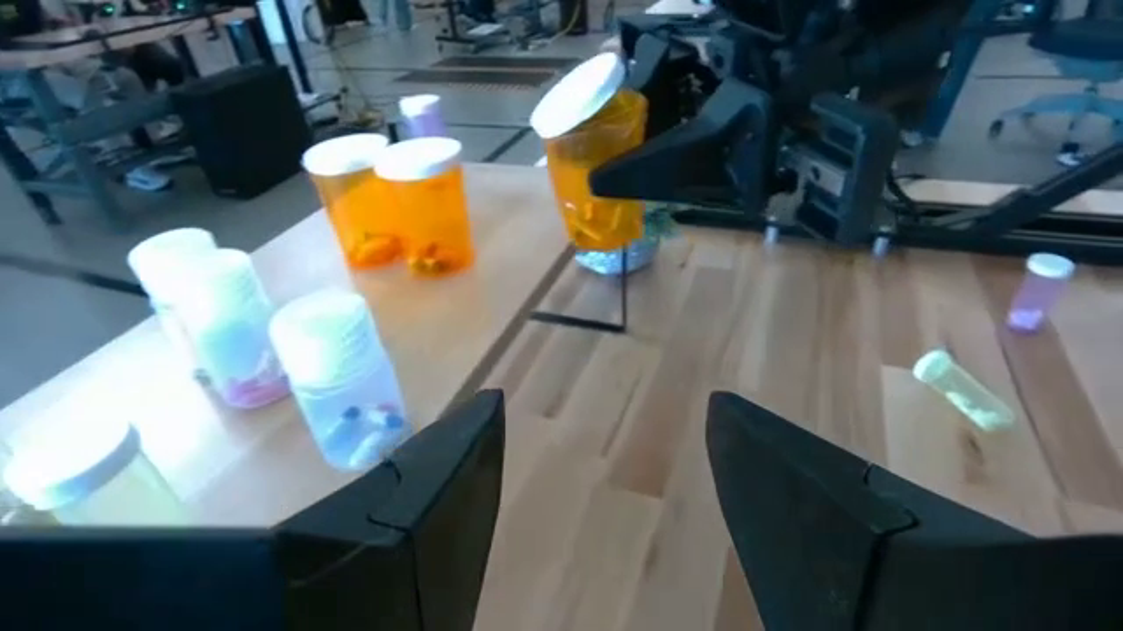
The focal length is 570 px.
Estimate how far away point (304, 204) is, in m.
3.02
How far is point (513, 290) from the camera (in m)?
0.30
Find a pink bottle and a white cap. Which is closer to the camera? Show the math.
Pink bottle: pixel (1050, 269), depth ≈ 42.8 cm
White cap: pixel (418, 158), depth ≈ 29.4 cm
Depths: 29.4 < 42.8
Closer to the camera: white cap
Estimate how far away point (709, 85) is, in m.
0.32
